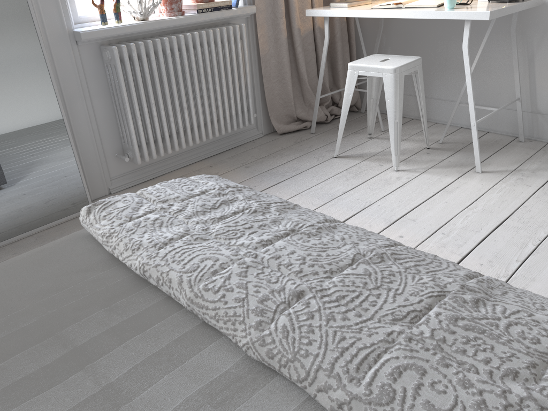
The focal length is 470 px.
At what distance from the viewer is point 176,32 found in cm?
255

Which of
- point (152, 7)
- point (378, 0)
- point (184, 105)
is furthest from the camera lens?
point (378, 0)

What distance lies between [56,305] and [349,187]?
5.86 ft

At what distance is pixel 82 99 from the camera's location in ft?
7.51

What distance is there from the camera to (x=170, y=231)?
88cm

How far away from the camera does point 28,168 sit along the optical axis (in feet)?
6.96

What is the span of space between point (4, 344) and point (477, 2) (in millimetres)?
2609

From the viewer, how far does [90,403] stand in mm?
590

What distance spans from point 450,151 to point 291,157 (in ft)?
3.00

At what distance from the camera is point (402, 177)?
96.4 inches

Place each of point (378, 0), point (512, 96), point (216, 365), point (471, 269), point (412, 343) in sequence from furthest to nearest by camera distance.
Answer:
point (378, 0) > point (512, 96) > point (471, 269) > point (216, 365) > point (412, 343)

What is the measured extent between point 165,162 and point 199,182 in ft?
5.60

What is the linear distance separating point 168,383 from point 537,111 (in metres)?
2.80

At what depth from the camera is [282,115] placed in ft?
10.5

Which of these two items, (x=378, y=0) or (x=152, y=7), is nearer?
(x=152, y=7)

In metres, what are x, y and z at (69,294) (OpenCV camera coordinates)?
(-0.35, 0.16, 0.82)

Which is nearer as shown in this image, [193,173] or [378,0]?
[193,173]

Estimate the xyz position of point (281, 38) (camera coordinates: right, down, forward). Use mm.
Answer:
(48, -1023, 2931)

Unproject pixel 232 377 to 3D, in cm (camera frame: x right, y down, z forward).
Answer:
(-5, 22, 61)

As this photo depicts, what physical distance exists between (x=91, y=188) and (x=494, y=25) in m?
2.42

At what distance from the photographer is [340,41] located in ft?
10.5

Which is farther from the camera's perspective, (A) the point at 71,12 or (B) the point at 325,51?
(B) the point at 325,51

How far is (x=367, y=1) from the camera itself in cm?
282
